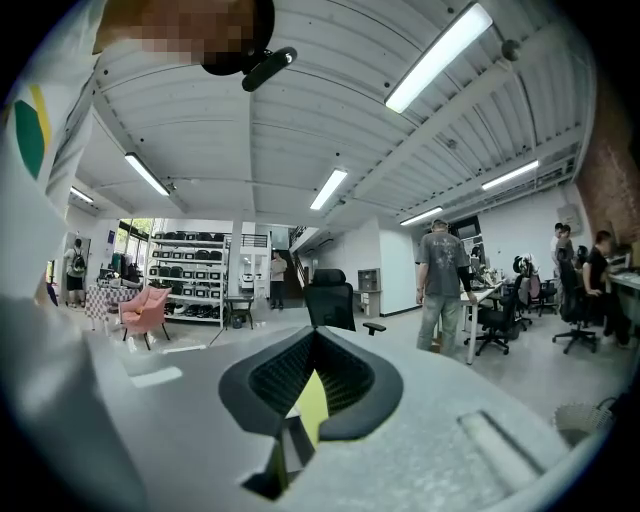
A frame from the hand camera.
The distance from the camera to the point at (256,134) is 152.1 cm.
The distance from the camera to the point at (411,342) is 190.9 cm.
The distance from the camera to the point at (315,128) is 151.1 cm.
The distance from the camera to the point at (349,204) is 309.4 cm.
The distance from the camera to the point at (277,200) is 320.7 cm.
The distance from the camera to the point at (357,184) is 266.3 cm.
